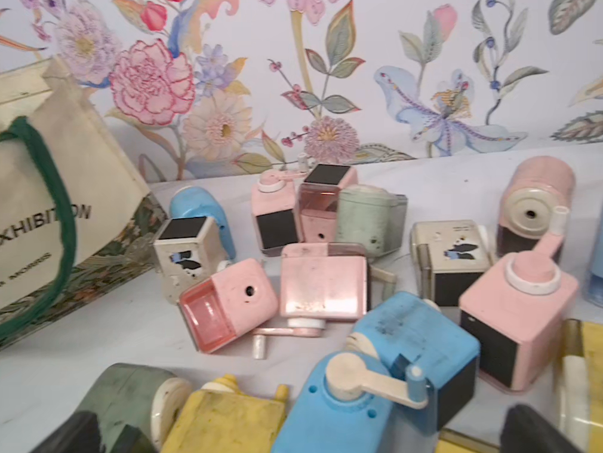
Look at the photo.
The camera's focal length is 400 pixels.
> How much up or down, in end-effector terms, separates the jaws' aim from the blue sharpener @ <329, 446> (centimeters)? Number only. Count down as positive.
12.8
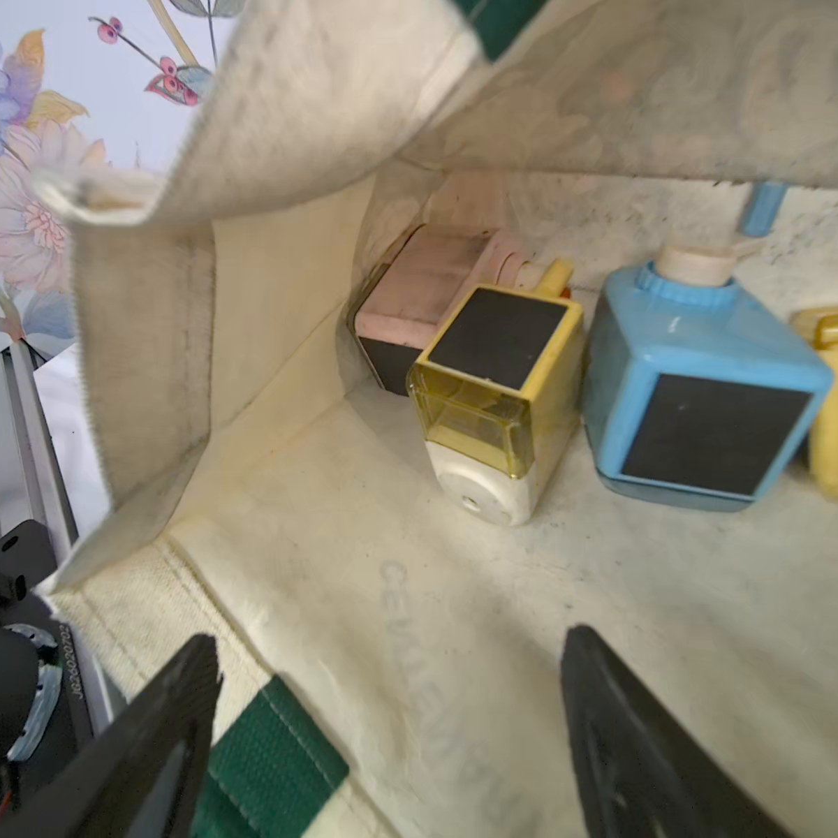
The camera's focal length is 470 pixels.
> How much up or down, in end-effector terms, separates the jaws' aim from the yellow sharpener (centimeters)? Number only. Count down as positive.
-1.6
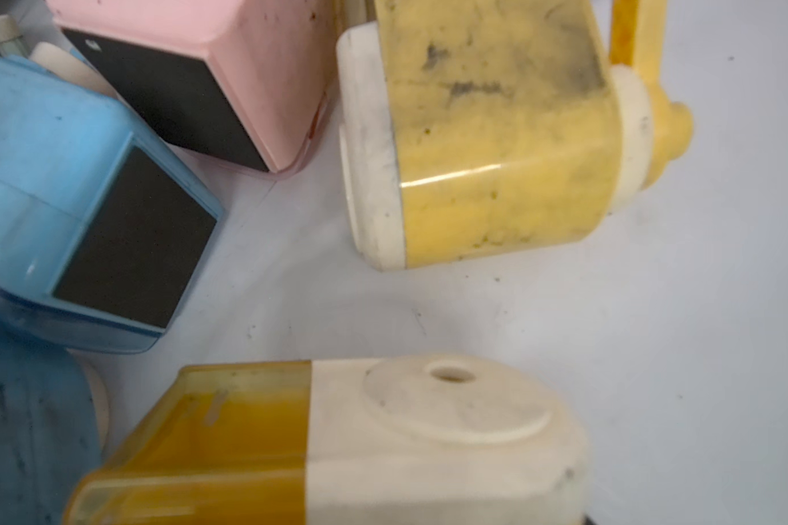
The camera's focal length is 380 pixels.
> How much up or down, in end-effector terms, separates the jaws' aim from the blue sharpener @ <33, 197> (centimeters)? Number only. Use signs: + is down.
-6.9
